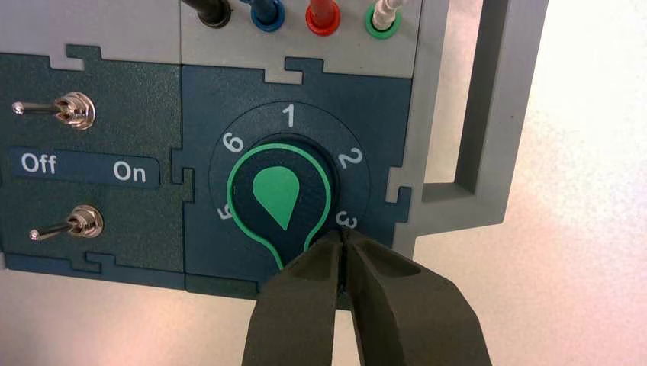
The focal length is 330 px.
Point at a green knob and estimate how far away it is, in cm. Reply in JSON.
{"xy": [277, 191], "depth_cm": 12.7}
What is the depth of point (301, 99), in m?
0.140
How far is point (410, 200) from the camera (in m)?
0.145
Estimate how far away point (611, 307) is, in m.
0.240
